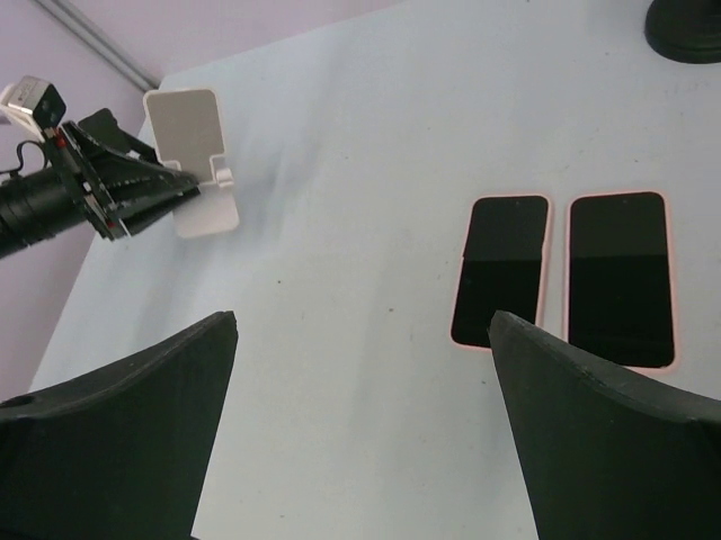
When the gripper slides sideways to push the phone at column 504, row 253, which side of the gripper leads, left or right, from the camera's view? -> Right.
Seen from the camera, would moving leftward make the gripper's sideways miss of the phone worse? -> Yes.
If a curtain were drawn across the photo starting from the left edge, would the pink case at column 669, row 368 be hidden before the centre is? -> No.
